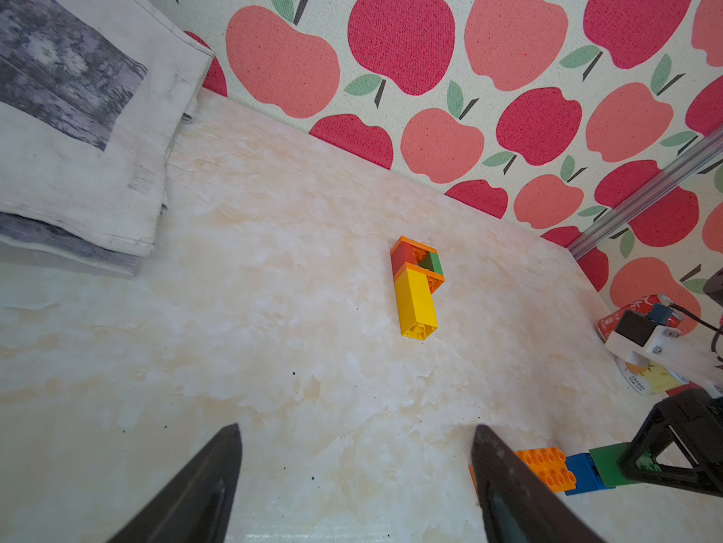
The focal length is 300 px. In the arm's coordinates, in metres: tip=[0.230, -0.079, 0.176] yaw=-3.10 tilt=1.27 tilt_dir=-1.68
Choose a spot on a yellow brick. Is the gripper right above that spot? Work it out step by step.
Yellow brick: at (418, 319)
Where the gripper would land: (242, 512)
Offset right in the picture ≈ 0.148 m
Offset up in the picture ≈ 0.172 m
Picture right, in the arm's axes = (cos(yaw), sin(yaw)) = (cos(-3.10), sin(-3.10)) = (-0.999, -0.042)
Picture up, in the arm's axes = (-sin(yaw), cos(yaw)) = (0.042, -0.999)
Move = offset right × picture right + offset up × picture up = 0.148 × (-0.999, -0.042) + 0.172 × (0.042, -0.999) = (-0.141, -0.178) m
Goal = tip + move = (0.230, -0.079) + (-0.141, -0.178) = (0.089, -0.257) m
Distance to move = √((-0.141)² + (-0.178)²) = 0.227 m
Lined up (within 0.02 m)? 0.227 ≥ 0.02, so no
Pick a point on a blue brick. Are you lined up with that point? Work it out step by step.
Blue brick: at (580, 464)
Where the gripper would land: (242, 512)
Offset right in the picture ≈ 0.334 m
Offset up in the picture ≈ 0.052 m
Picture right, in the arm's axes = (cos(yaw), sin(yaw)) = (cos(-3.10), sin(-3.10)) = (-0.999, -0.042)
Picture up, in the arm's axes = (-sin(yaw), cos(yaw)) = (0.042, -0.999)
Move = offset right × picture right + offset up × picture up = 0.334 × (-0.999, -0.042) + 0.052 × (0.042, -0.999) = (-0.331, -0.066) m
Goal = tip + move = (0.230, -0.079) + (-0.331, -0.066) = (-0.101, -0.145) m
Distance to move = √((-0.331)² + (-0.066)²) = 0.338 m
Lined up (within 0.02 m)? 0.338 ≥ 0.02, so no
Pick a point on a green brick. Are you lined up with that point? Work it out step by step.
Green brick: at (430, 263)
Where the gripper would land: (242, 512)
Offset right in the picture ≈ 0.190 m
Offset up in the picture ≈ 0.278 m
Picture right, in the arm's axes = (cos(yaw), sin(yaw)) = (cos(-3.10), sin(-3.10)) = (-0.999, -0.042)
Picture up, in the arm's axes = (-sin(yaw), cos(yaw)) = (0.042, -0.999)
Move = offset right × picture right + offset up × picture up = 0.190 × (-0.999, -0.042) + 0.278 × (0.042, -0.999) = (-0.178, -0.286) m
Goal = tip + move = (0.230, -0.079) + (-0.178, -0.286) = (0.052, -0.365) m
Distance to move = √((-0.178)² + (-0.286)²) = 0.337 m
Lined up (within 0.02 m)? 0.337 ≥ 0.02, so no
